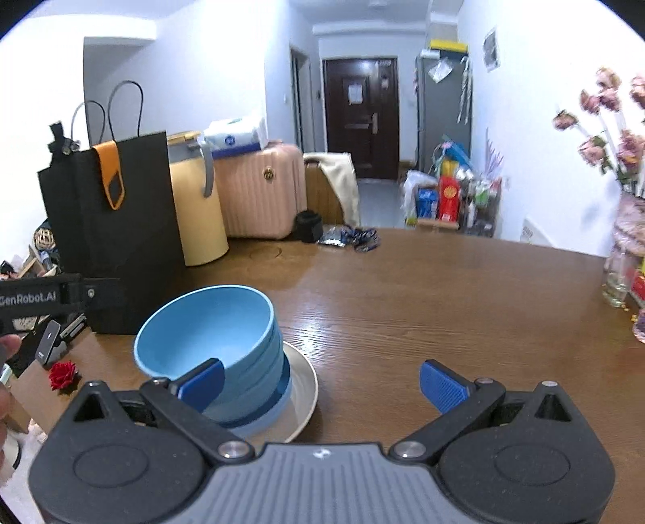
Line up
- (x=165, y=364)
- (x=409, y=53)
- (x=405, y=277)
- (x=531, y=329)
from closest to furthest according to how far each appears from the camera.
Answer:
(x=165, y=364) < (x=531, y=329) < (x=405, y=277) < (x=409, y=53)

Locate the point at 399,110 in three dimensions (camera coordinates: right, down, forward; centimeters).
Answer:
(117.1, -282.2, 398.2)

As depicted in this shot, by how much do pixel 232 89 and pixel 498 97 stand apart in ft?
7.666

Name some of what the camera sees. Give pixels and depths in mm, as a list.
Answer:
- pale plate (302,387): 348 mm
- yellow jug (198,201): 600 mm
- brown wooden table (443,302): 497 mm
- tall black paper bag (117,229): 392 mm

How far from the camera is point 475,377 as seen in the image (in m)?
0.350

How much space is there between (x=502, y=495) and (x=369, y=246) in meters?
0.685

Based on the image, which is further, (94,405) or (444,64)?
(444,64)

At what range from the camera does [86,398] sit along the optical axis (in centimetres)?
6.2

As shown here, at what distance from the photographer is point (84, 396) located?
0.203 feet

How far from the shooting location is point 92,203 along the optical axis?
32.7 cm

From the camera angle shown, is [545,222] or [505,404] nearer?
[505,404]

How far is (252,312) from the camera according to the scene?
0.331 m

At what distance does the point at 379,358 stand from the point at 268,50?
3085 millimetres

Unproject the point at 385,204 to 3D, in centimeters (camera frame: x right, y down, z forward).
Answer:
(75.9, -106.9, 354.5)

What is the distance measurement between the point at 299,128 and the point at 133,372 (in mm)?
3945

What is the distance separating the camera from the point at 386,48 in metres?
3.438

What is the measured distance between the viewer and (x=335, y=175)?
2.924 ft

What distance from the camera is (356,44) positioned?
11.471ft
